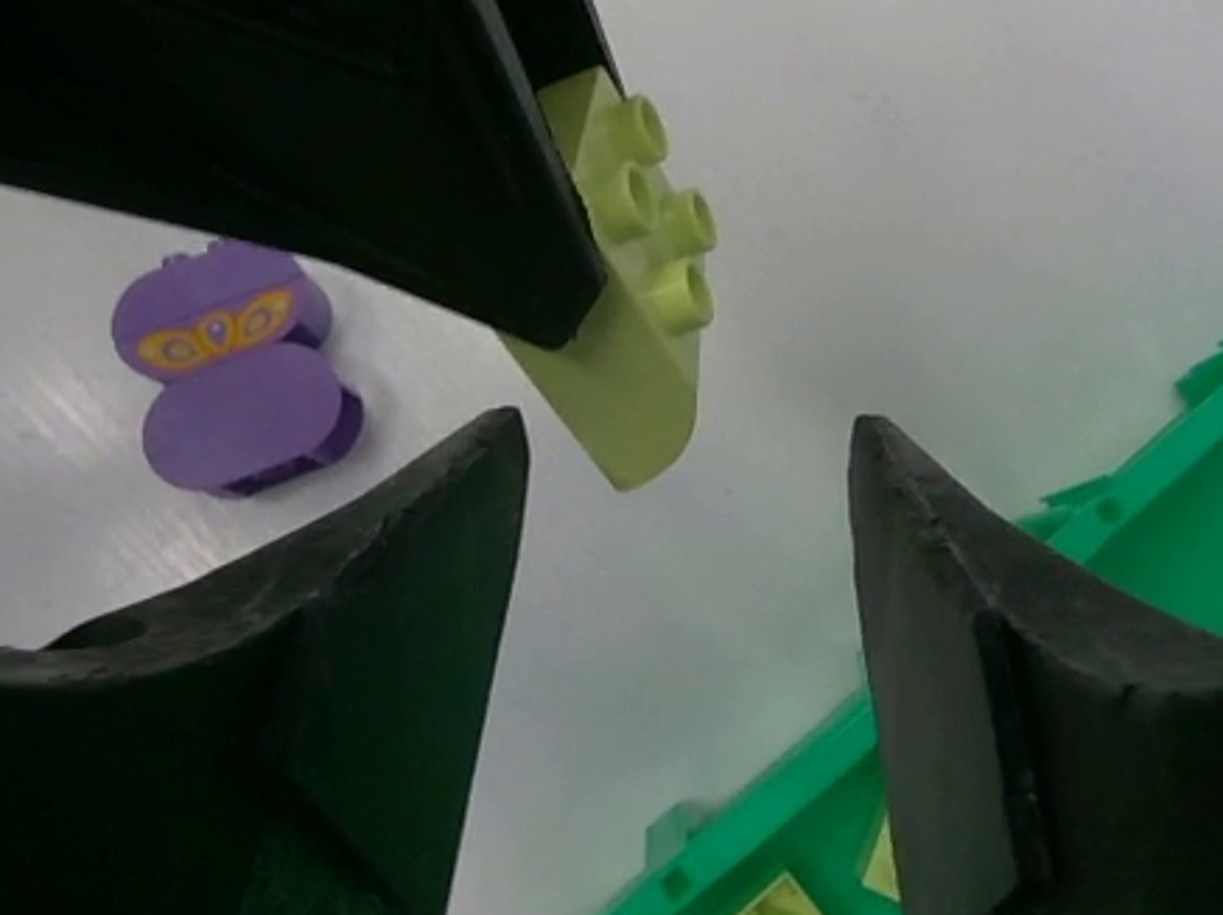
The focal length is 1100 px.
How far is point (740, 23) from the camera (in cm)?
43.0
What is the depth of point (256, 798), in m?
0.066
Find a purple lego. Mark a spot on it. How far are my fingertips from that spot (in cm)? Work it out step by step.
Where the fingertips would meet: at (682, 438), depth ≈ 14.9 cm
Purple lego: at (225, 323), depth ≈ 35.4 cm
Ahead = object depth - fingertip depth = 35.4 - 14.9 = 20.5 cm
Right of the fingertips ≈ -15.5 cm
Down from the fingertips ≈ -1.2 cm
Distance = sqrt(ahead^2 + right^2 + down^2) = sqrt(20.5^2 + (-15.5)^2 + (-1.2)^2) = 25.7 cm
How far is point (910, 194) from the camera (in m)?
0.415
